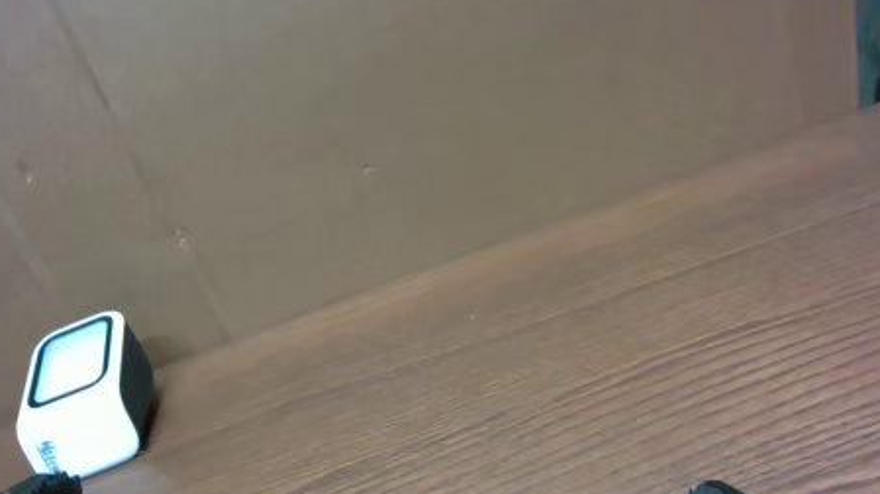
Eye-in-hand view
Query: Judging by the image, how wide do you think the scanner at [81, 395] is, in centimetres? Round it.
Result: Something like 12 centimetres.
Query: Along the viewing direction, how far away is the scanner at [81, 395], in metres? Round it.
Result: It's about 0.51 metres away.
